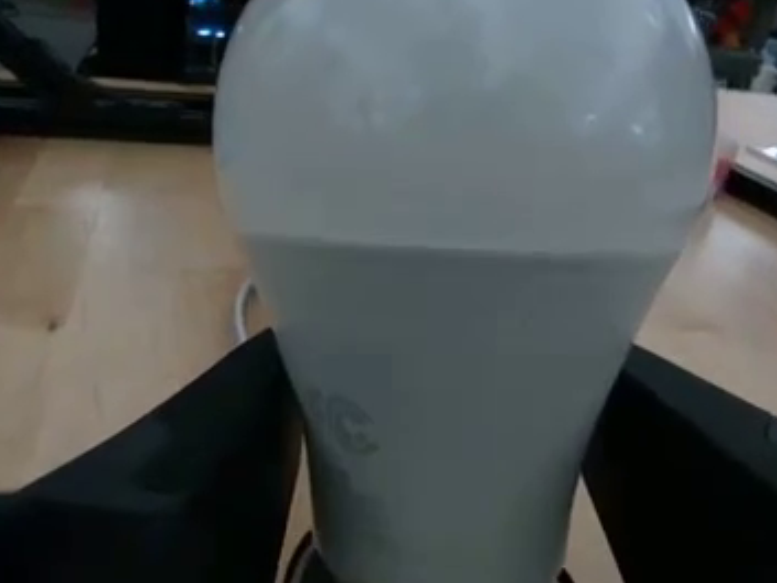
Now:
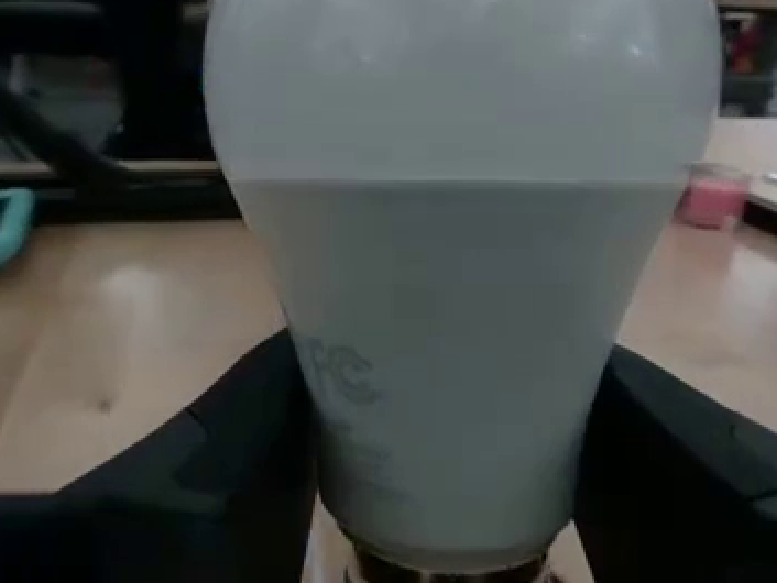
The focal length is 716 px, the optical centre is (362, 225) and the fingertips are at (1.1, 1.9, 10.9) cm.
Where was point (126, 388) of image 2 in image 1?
[77, 309]
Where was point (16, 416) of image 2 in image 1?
out of view
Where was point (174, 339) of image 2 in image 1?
[135, 262]
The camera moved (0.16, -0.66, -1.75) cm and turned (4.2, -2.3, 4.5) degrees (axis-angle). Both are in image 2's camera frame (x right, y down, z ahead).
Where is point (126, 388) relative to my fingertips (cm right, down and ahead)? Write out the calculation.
In image 1: (77, 309)
Lens distortion: small
Corrected for the turn = (77, 309) rotated by (-4.2, 2.3, -4.5) degrees = (116, 382)
Disparity in x = 116 − 126 = -10 px
Pixels from centre = 116 − 362 = -246 px
Depth = (focal length × move right − pixels from centre × move ahead) ÷ disparity = (716 × 0.16 − (-246) × (-1.75)) ÷ (-10) = (114.56 − 430.5) ÷ (-10) = -315.94 ÷ (-10) = 31.6 cm
Right of the camera = (x − centre x) × depth ÷ focal length = (126 − 362) × 31.6 ÷ 716 = -10.4 cm
Down from the camera = (y − centre y) × depth ÷ focal length = (388 − 225) × 31.6 ÷ 716 = 7.2 cm
Offset = (right, down, depth) − fingertips = (-10.4, 7.2, 31.6) − (1.1, 1.9, 10.9) = (-11.5, 5.3, 20.7) cm
Between the fingers? no
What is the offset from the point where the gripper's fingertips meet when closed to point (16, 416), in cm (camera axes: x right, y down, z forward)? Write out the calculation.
In image 1: out of view, so can't triangulate
Depth by eye ≈ 28.2 cm
Right of the camera ≈ -13.8 cm
Down from the camera ≈ 7.6 cm
Offset = (right, down, depth) − fingertips = (-13.8, 7.6, 28.2) − (1.1, 1.9, 10.9) = (-14.9, 5.7, 17.3) cm
Between the fingers? no
